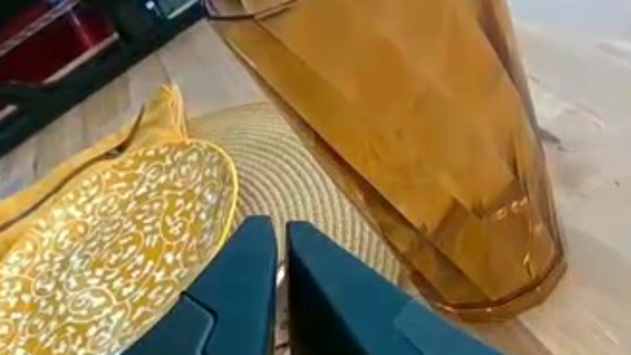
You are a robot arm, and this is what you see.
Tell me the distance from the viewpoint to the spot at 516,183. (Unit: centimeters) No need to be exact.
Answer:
22 cm, roughly.
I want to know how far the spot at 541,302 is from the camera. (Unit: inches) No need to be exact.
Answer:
Roughly 10 in.
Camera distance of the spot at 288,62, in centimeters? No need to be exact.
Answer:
It's 17 cm away.
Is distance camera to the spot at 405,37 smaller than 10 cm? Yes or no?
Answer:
no
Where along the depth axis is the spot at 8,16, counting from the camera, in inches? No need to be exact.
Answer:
Estimated at 37 in.
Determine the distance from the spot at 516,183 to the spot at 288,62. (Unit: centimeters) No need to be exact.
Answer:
Somewhere around 9 cm.
